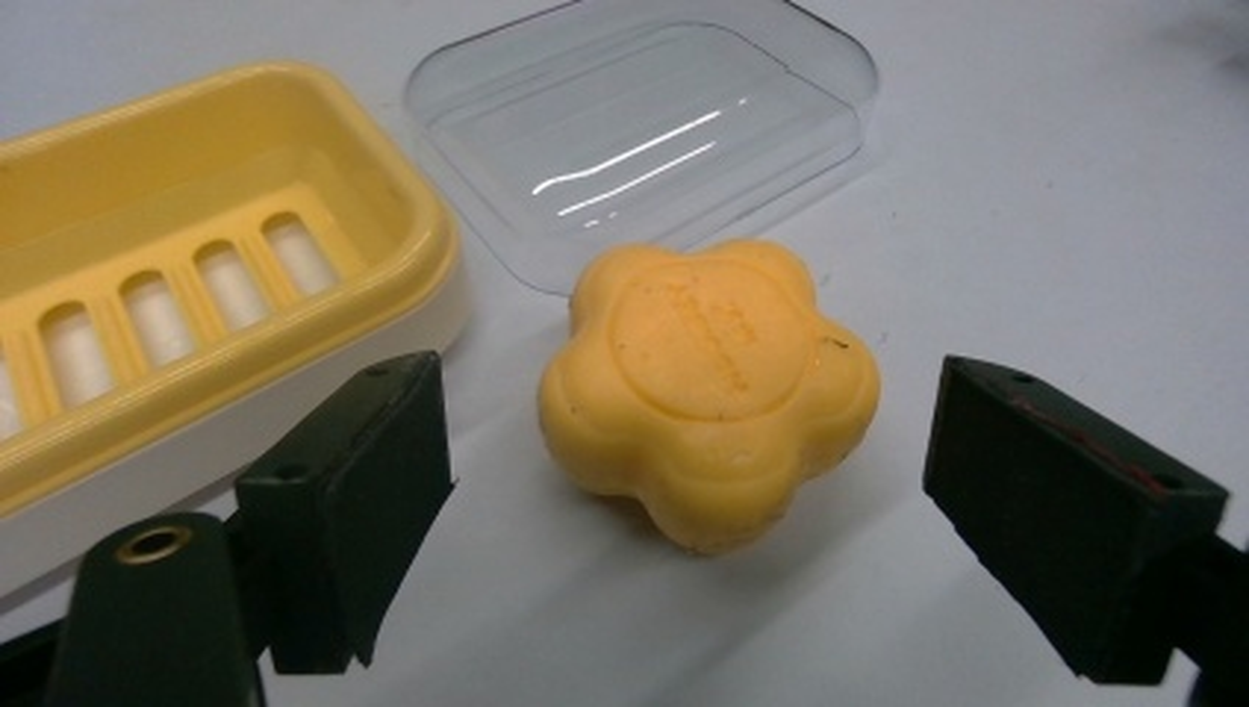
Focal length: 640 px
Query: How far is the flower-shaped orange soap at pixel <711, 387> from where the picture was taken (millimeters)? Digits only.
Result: 111
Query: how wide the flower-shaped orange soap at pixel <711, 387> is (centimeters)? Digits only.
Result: 6.1
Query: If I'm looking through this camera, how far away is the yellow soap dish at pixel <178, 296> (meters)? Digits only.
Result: 0.154
